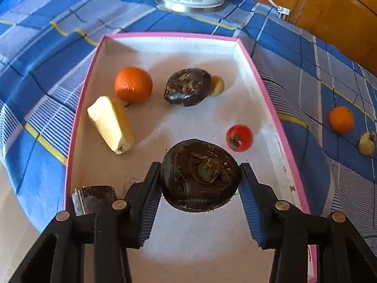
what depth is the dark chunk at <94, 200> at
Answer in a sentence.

The camera is separated from the dark chunk at <94, 200> by 10.9 cm.

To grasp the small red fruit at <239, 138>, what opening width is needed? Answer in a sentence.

The estimated width of the small red fruit at <239, 138> is 2.6 cm.

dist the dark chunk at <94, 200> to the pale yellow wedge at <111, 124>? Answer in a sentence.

The real-world distance between the dark chunk at <94, 200> and the pale yellow wedge at <111, 124> is approximately 6.2 cm.

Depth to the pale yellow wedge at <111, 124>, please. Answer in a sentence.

Seen from the camera, the pale yellow wedge at <111, 124> lies at a depth of 14.7 cm.

